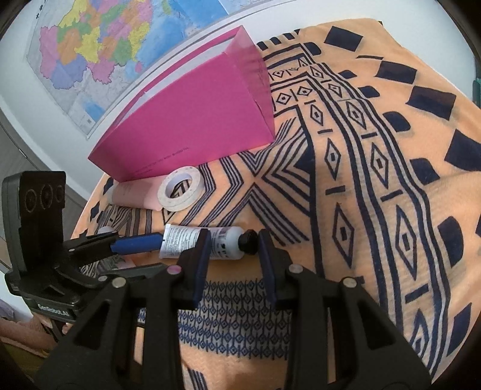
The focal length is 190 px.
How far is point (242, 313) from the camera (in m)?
0.100
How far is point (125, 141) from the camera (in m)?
0.203
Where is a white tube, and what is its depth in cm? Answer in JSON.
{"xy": [228, 243], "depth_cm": 11.8}
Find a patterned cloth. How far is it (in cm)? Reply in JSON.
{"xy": [376, 168], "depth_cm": 10.8}
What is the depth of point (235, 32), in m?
0.252
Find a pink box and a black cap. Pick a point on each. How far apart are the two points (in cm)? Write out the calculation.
Pink box: pixel (192, 120), depth: about 17.3 cm
Black cap: pixel (248, 238), depth: about 11.4 cm
Difference across the image: about 11.2 cm
Depth difference = 17.3 - 11.4 = 5.9 cm
Straight-line distance = sqrt(difference across the image^2 + depth difference^2) = sqrt(11.2^2 + 5.9^2) = 12.7 cm
